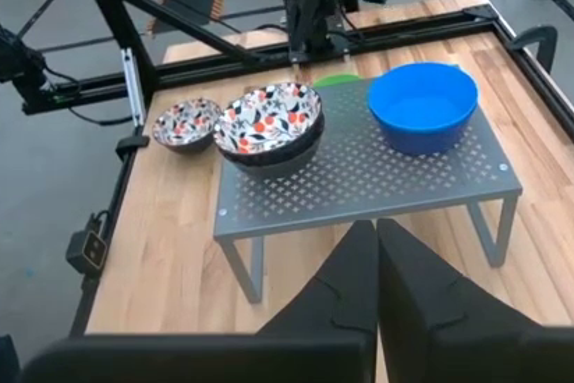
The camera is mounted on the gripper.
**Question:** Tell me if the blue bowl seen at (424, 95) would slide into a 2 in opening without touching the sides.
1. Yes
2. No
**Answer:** 2

